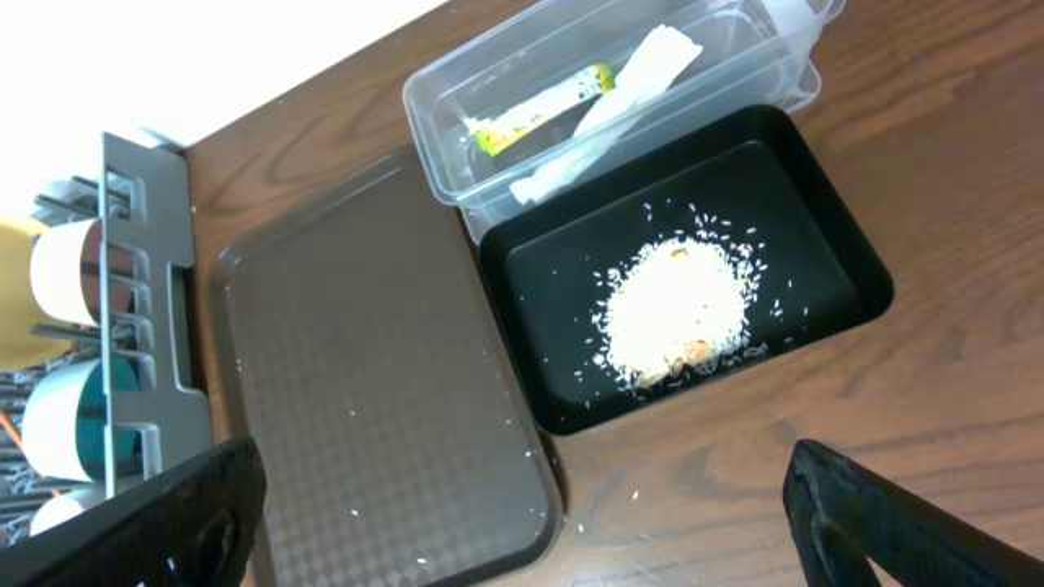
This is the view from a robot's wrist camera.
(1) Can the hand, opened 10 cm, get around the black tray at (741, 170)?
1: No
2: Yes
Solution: 1: No
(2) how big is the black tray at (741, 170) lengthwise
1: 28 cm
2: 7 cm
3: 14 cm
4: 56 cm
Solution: 1: 28 cm
